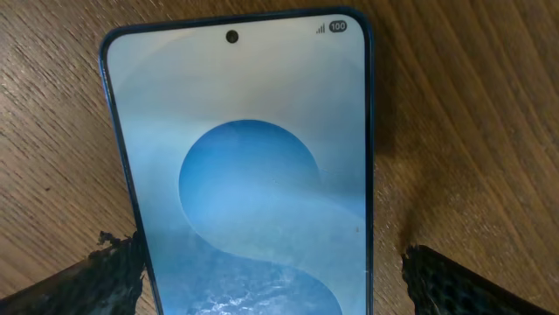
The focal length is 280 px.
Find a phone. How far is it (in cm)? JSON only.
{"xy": [239, 91], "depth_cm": 8.3}
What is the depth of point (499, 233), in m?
0.109
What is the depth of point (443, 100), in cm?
9.6
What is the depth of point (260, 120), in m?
0.085
